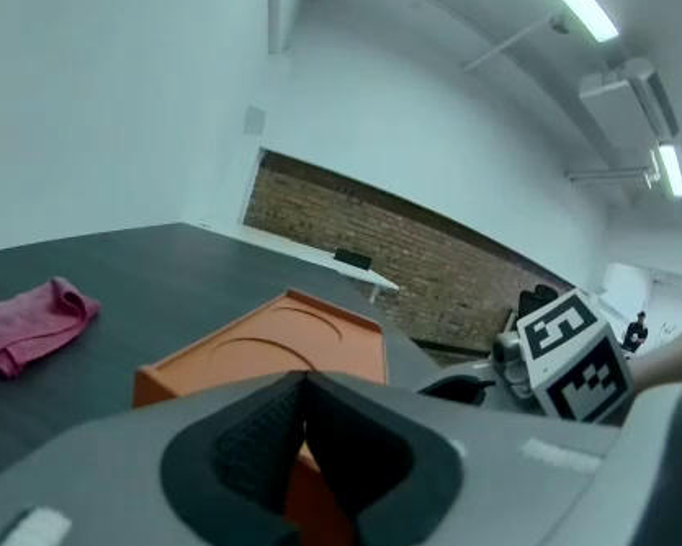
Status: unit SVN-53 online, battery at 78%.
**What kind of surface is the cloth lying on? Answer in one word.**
Table

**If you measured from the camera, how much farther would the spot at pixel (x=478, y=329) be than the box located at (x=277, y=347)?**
~2480 mm.

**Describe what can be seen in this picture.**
A black-fingered gripper points at an orange tray on a dark table, with a crumpled cloth to the left, a cube with black-and-white markers to the right, and a brick wall section behind.

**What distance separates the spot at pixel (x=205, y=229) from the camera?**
~983 mm.

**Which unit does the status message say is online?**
The unit that is online is SVN-53.

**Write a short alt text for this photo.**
A gripper's view of an orange tray and a pink cloth in a white-walled room.

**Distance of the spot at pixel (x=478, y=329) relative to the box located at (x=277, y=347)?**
~3011 mm.

